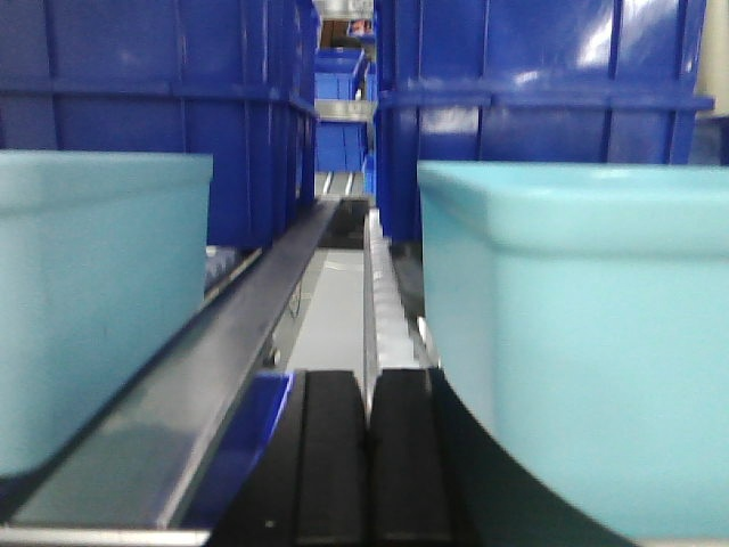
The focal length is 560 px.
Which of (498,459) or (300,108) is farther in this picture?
(300,108)

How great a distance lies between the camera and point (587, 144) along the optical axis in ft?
1.878

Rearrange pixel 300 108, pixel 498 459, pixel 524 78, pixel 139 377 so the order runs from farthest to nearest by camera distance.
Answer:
pixel 300 108 → pixel 524 78 → pixel 139 377 → pixel 498 459

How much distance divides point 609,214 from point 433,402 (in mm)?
100

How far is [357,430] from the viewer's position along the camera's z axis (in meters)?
0.096

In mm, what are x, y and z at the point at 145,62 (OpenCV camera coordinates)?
(-216, -194, 568)

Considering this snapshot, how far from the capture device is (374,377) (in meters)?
0.353

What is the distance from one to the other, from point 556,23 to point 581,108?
88mm

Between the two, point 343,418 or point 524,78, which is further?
point 524,78

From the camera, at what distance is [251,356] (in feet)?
1.092

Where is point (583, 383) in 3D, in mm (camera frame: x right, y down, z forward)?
(76, 44, 192)

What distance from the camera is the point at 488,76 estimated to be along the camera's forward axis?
569mm

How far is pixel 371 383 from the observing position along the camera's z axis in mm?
357

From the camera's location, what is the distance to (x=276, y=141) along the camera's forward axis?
2.101ft

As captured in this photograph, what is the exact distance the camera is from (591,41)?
56.2 cm

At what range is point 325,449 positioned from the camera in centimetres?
9.1

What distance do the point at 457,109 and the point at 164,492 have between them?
1.526 ft

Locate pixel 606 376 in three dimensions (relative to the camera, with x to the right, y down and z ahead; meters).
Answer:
(0.083, 0.041, 0.191)

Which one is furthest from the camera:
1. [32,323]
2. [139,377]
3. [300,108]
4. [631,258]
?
[300,108]

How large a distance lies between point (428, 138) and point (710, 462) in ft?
1.425

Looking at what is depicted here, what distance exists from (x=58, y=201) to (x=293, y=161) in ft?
1.771

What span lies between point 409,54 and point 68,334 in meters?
0.448
